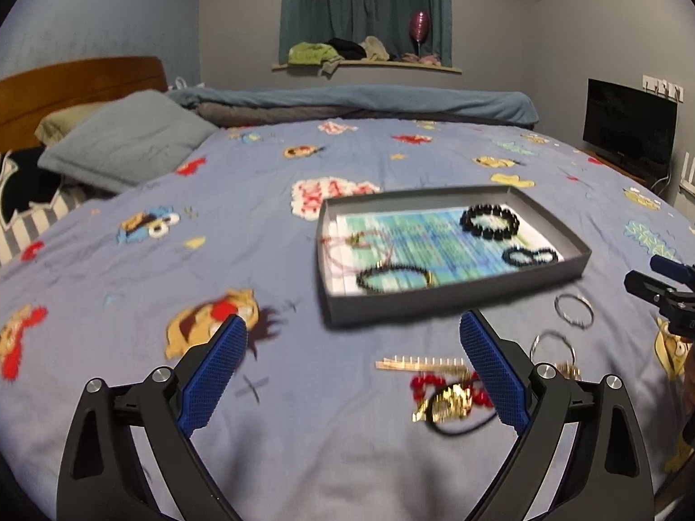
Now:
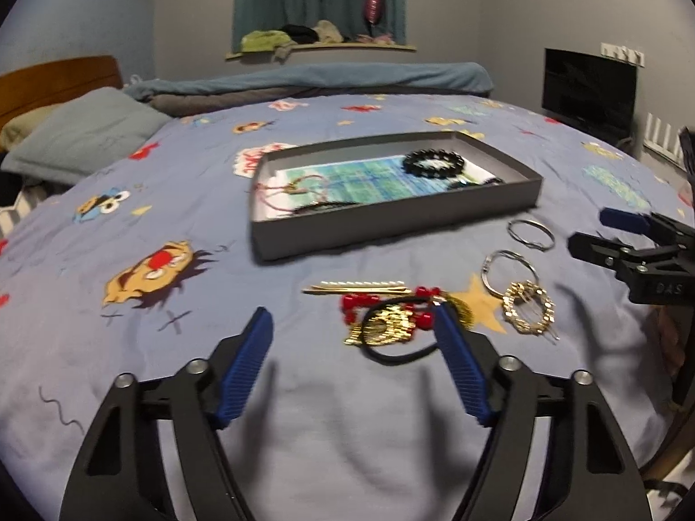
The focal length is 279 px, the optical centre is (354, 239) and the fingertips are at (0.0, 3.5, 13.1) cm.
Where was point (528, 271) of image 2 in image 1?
[568, 352]
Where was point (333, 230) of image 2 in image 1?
[402, 305]
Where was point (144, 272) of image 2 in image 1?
[208, 323]
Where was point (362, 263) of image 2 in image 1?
[428, 338]
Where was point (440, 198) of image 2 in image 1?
[500, 278]
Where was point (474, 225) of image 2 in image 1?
[526, 299]
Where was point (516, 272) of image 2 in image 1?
[558, 353]
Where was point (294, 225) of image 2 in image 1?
[369, 300]
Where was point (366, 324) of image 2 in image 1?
[432, 403]
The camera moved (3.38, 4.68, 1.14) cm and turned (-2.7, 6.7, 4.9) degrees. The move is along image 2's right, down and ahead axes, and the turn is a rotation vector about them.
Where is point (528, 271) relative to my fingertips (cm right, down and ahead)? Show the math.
Match in image 1: (568, 352)
Lens distortion: too large to triangulate
Depth ≈ 18.1 cm
Right of the camera ≈ 13.2 cm
Down from the camera ≈ 2.5 cm
Offset = (right, down, depth) - fingertips = (13.2, 2.5, 18.1) - (0.0, 3.5, 13.1) = (13.2, -1.0, 5.0) cm
Between the fingers? no
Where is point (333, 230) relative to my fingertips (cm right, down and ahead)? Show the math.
Match in image 1: (402, 305)
Lens distortion: small
Without the rotation = (402, 305) rotated by (2.7, -6.7, -4.9) degrees = (373, 288)
Shift in y = 288 - 230 = 58 px
Pixels from centre = 288 - 239 = 49 px
Depth = (focal length * move down - pixels from centre * move ahead) / shift = (279 * 4.68 - 49 * 1.14) / 58 = (1305.72 - 55.86) / 58 = 1249.86 / 58 = 21.5 cm
Right of the camera = (x - centre x) * depth / focal length = (333 - 354) * 21.5 / 279 = -1.6 cm
Down from the camera = (y - centre y) * depth / focal length = (230 - 239) * 21.5 / 279 = -0.7 cm
Offset = (right, down, depth) - fingertips = (-1.6, -0.7, 21.5) - (0.0, 3.5, 13.1) = (-1.6, -4.2, 8.4) cm
Between the fingers? no
